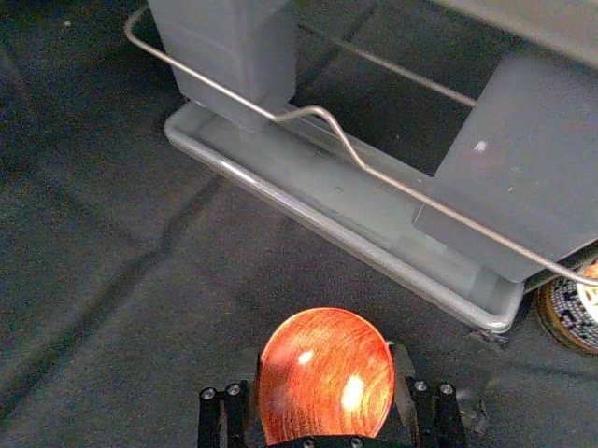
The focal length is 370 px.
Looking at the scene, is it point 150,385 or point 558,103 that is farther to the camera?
point 150,385

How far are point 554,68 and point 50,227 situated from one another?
0.254 metres

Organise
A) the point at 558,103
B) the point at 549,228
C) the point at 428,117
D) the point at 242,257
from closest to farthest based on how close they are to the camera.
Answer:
the point at 558,103 → the point at 549,228 → the point at 242,257 → the point at 428,117

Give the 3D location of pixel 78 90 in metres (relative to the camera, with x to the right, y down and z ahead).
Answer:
(-0.163, -0.100, 0.269)

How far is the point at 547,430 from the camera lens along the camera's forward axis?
181 mm

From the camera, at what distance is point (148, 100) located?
266mm

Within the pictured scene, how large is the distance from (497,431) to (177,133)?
9.57 inches

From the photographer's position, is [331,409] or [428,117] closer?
[331,409]

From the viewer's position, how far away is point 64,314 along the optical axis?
20.1cm

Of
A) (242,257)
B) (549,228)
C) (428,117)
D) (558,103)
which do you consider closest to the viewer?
(558,103)

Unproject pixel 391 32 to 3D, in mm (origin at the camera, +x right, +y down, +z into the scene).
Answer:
(79, -166, 313)

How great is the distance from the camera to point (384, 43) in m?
0.307

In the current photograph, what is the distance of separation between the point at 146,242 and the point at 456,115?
0.769 feet

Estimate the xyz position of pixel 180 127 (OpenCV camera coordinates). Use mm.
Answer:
(-75, -63, 235)

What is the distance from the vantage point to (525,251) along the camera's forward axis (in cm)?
13.2

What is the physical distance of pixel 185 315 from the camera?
0.661 ft

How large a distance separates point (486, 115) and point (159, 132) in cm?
21.1

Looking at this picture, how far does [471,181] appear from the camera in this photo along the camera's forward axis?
13.7cm

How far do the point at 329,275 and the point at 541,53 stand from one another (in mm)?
147

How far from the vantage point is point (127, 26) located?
178 millimetres

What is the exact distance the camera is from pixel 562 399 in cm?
18.6

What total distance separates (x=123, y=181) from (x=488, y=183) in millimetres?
209

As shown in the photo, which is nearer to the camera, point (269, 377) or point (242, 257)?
point (269, 377)
